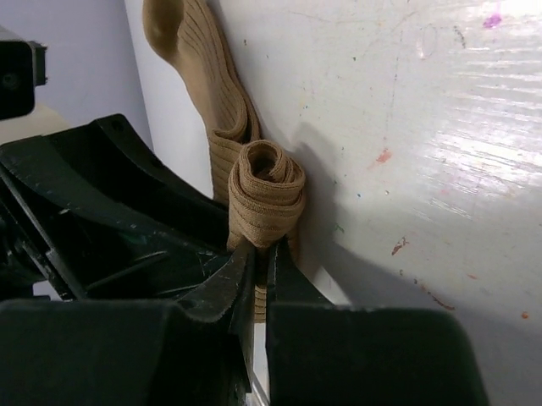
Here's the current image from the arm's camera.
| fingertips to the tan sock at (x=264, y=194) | 1.3 in |
